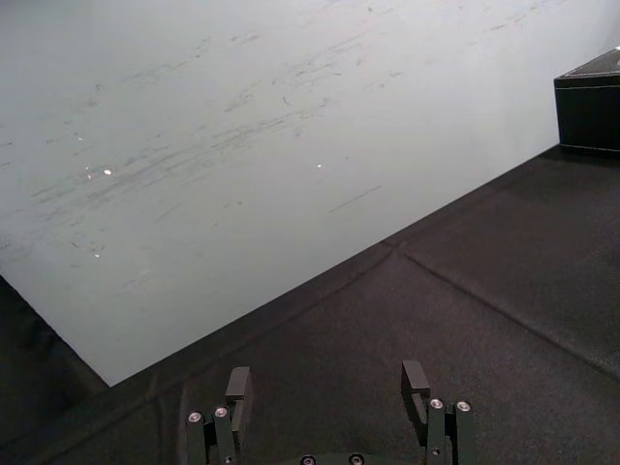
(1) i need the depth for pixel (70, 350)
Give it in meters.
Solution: 0.66 m
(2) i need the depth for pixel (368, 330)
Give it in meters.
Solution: 0.42 m
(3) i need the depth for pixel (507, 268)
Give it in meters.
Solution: 0.41 m
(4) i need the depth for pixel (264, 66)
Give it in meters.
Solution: 0.60 m
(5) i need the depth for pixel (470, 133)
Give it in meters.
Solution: 0.72 m
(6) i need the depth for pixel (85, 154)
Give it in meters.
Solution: 0.60 m
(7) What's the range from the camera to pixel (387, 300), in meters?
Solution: 0.46 m
